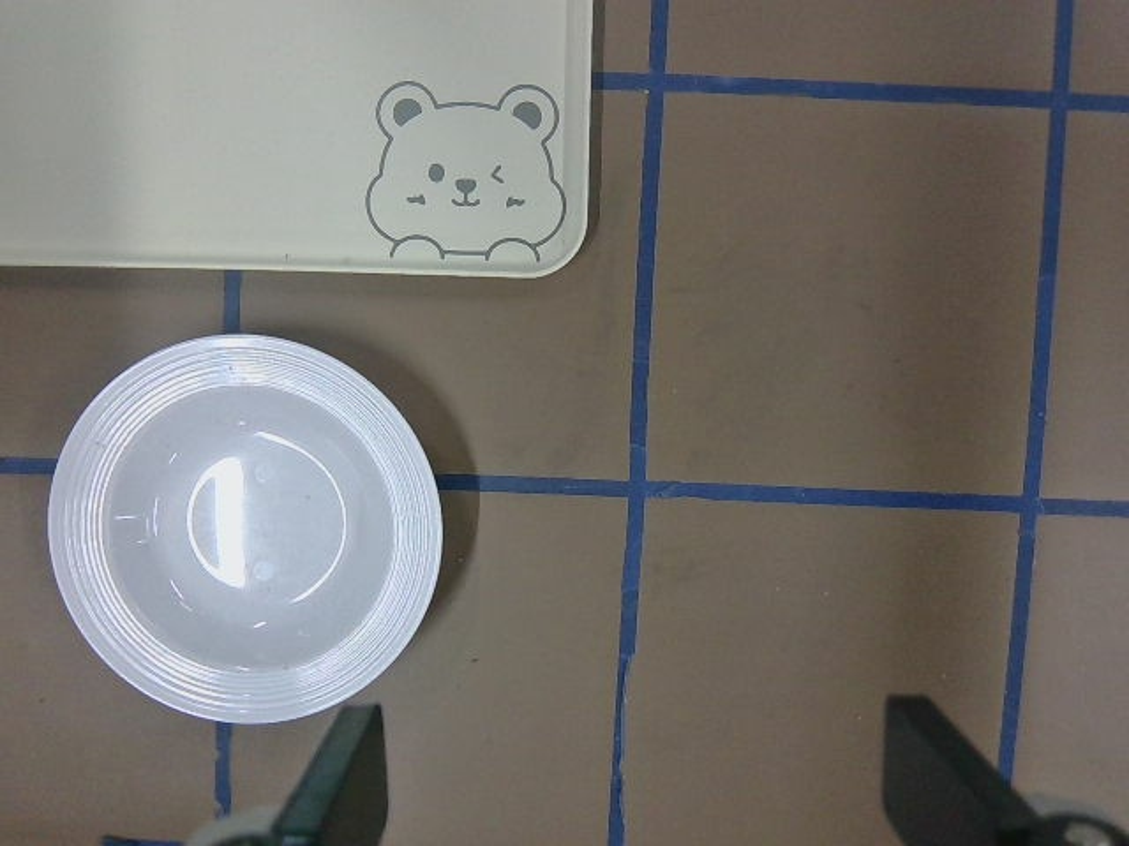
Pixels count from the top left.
Across, is the white plate located at (249,524) bigger than 50 cm? Return JSON.
=> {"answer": false}
What's the depth of the white plate located at (249,524) in this frame? Give it in centimeters. Return JSON.
=> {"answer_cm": 48.9}
